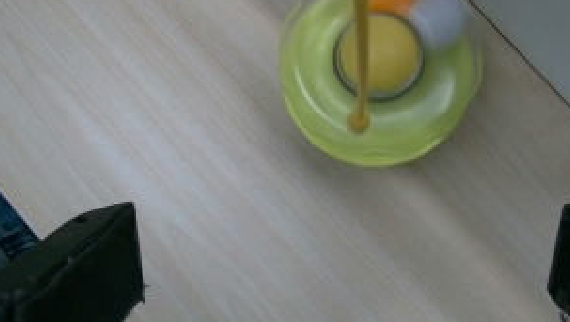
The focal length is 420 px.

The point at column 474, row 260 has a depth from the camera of 21.2 cm.
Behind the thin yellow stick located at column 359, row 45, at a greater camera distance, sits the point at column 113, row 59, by 8.3 cm.
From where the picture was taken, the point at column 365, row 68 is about 17.0 cm away.
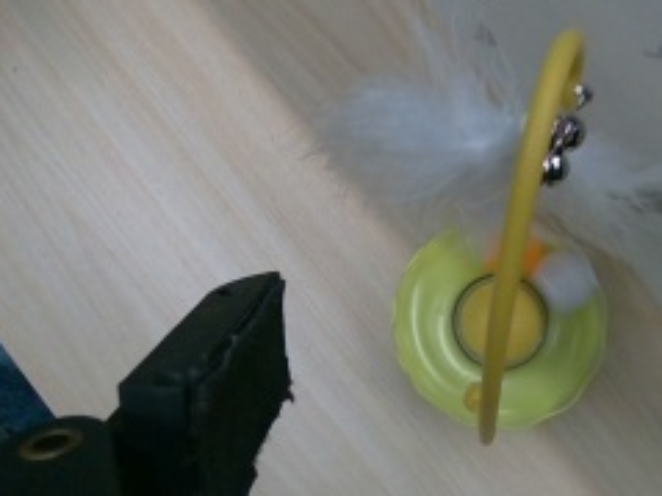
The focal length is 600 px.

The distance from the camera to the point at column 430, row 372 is 23.3 cm.
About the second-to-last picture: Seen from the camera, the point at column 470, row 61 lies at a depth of 17.6 cm.
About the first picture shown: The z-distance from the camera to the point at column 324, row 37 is 18.0 cm.
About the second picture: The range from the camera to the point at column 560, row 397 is 22.5 cm.
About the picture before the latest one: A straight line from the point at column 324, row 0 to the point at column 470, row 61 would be 6.6 cm long.
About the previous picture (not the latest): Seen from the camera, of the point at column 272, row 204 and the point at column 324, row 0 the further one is the point at column 272, row 204.
